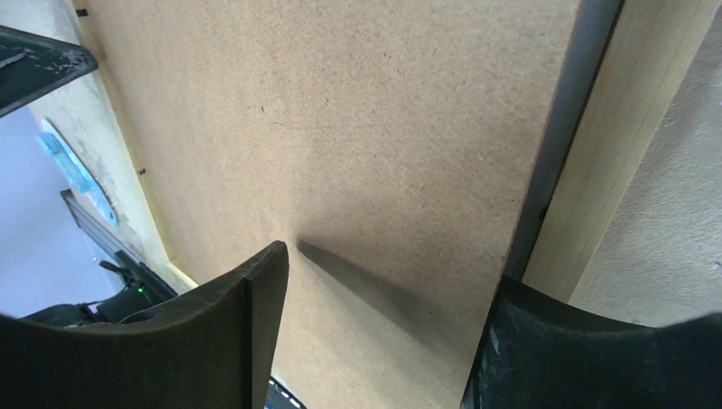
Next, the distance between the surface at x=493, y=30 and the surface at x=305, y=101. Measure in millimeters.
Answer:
Looks like 67 mm.
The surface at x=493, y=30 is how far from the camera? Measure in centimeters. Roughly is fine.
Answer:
Looks like 7 cm.
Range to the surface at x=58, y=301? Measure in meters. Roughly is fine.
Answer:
Estimated at 0.70 m.
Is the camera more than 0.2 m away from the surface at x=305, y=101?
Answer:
no
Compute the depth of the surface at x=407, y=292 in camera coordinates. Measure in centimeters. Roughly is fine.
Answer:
12 cm.
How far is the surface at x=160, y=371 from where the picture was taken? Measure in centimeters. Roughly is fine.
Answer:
Somewhere near 6 cm.
